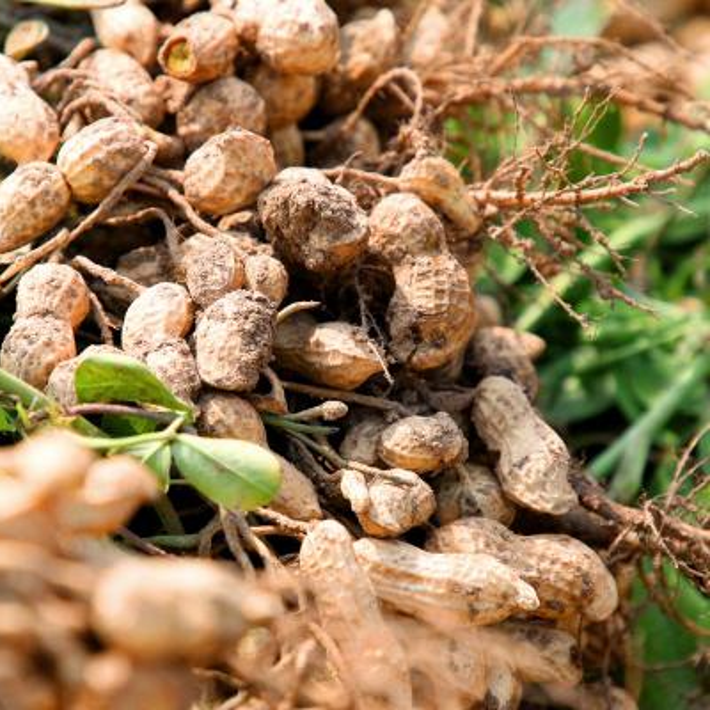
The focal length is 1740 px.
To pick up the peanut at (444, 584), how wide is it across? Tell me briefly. Looks like 14 mm.
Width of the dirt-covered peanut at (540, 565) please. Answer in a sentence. I'd put it at 17 mm.
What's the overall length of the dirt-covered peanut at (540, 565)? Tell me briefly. 39 mm.
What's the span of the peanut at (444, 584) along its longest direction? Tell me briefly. About 37 mm, I think.
